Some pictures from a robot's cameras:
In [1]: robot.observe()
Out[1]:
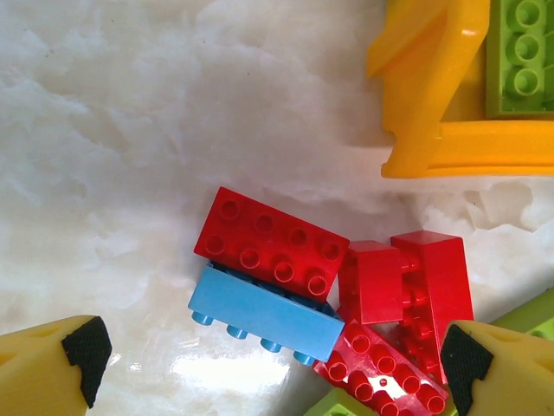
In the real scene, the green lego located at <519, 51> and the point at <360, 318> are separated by 15.2 cm, point to point.
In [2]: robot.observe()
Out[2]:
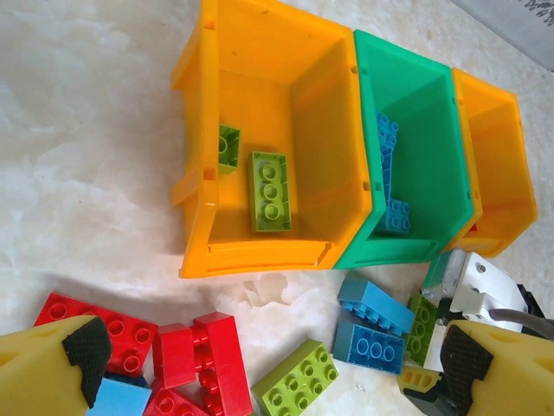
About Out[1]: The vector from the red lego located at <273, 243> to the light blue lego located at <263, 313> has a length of 3.1 cm.
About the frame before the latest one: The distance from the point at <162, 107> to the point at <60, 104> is 4.7 cm.
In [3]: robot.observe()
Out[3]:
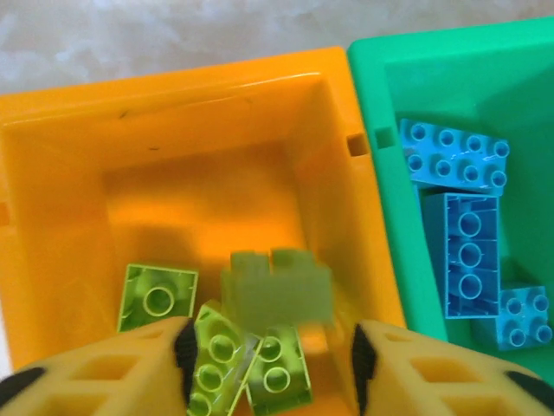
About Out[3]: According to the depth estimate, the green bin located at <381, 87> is 11.6 cm from the camera.
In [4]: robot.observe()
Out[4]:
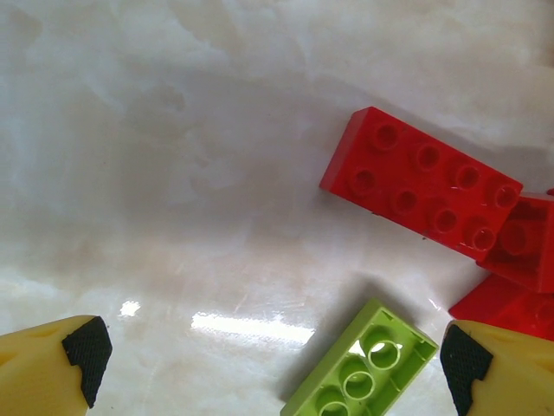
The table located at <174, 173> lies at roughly 12.8 cm from the camera.
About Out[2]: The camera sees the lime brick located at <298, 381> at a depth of 25.0 cm.
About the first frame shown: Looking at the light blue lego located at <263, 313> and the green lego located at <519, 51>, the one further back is the green lego.
